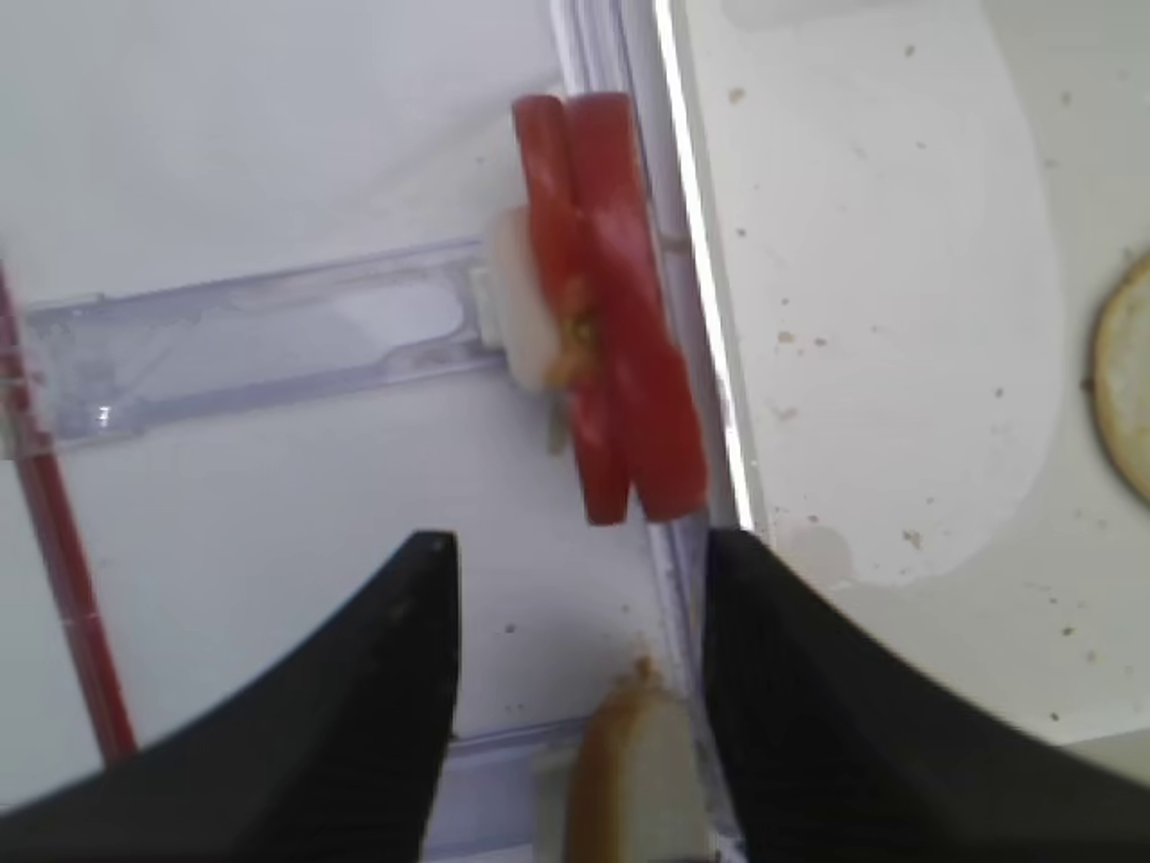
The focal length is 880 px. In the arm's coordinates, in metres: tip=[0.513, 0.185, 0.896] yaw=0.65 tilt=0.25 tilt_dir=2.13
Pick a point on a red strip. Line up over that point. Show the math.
Red strip: pixel (42, 477)
Spot straight below the gripper: (572, 483)
Offset right in the picture ≈ -0.142 m
Offset up in the picture ≈ -0.010 m
Picture right, in the arm's axes = (cos(yaw), sin(yaw)) = (cos(0.65), sin(0.65)) = (0.796, 0.605)
Picture up, in the arm's axes = (-sin(yaw), cos(yaw)) = (-0.605, 0.796)
Move = offset right × picture right + offset up × picture up = -0.142 × (0.796, 0.605) + (-0.010) × (-0.605, 0.796) = (-0.107, -0.094) m
New position = tip + move = (0.513, 0.185) + (-0.107, -0.094) = (0.406, 0.091) m
Length of the move = √((-0.107)² + (-0.094)²) = 0.142 m
Lined up before the move (within 0.02 m)? 0.142 ≥ 0.02, so no
